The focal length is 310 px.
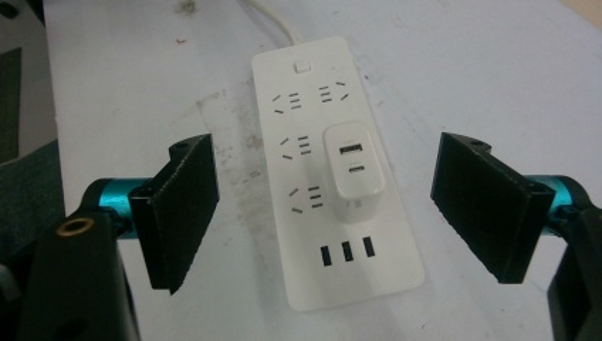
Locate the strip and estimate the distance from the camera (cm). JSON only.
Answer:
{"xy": [334, 235], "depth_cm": 20.1}

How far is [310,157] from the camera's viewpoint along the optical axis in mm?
228

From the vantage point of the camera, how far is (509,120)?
25.3 centimetres

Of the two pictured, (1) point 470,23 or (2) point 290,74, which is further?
(1) point 470,23

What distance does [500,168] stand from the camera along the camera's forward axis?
0.082 m

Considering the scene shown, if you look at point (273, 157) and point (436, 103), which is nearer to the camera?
point (273, 157)

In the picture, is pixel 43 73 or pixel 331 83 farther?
pixel 43 73

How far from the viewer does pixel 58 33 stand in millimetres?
373

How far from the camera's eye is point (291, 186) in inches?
8.65

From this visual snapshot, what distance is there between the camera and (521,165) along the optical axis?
0.774 feet

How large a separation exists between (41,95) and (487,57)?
176.4 cm

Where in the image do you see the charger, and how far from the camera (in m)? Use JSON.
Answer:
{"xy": [352, 171], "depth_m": 0.166}

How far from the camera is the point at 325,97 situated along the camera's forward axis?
9.79 inches

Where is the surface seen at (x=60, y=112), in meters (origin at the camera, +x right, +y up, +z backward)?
(-0.250, 0.059, -0.318)

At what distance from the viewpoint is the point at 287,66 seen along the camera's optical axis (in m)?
0.267

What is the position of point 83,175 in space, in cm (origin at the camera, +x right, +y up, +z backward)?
(-19.9, -0.5, -28.0)

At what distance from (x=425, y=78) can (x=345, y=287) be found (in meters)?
0.200

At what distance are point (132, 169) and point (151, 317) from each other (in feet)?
0.420
